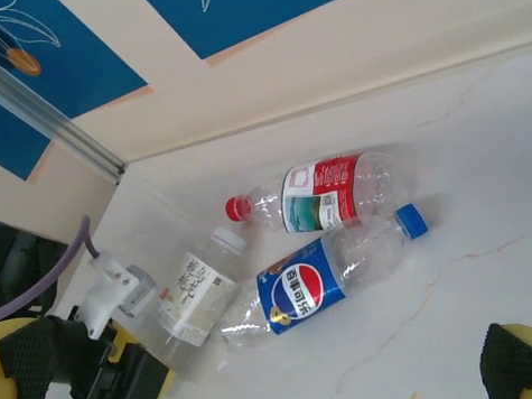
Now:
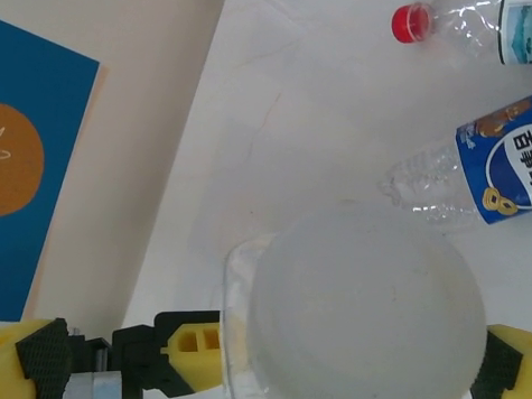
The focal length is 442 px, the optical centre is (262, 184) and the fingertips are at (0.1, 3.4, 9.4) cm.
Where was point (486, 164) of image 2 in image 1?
[272, 291]
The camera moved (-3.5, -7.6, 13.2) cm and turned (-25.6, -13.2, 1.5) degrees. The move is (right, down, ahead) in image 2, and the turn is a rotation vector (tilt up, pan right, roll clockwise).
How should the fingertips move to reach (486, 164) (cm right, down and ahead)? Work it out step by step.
In image 1: (272, 291)
Lens distortion: small
With the camera's turn undone = (272, 291) rotated by (25.6, 13.2, -1.5) degrees = (378, 88)
Parallax in x = 378 - 486 = -108 px
Pixels from centre = 378 - 262 = 116 px
Depth = (focal length * move right - pixels from centre * move ahead) / parallax = (442 * (-3.5) - 116 * 13.2) / (-108) = (-1547 - 1531.2) / (-108) = -3078.2 / (-108) = 28.5 cm
Right of the camera ~ 14.6 cm
Down from the camera ~ -1.4 cm
Offset = (right, down, depth) - fingertips = (14.6, -1.4, 28.5) - (0.1, 3.4, 9.4) = (14.5, -4.8, 19.1) cm
Between the fingers? no
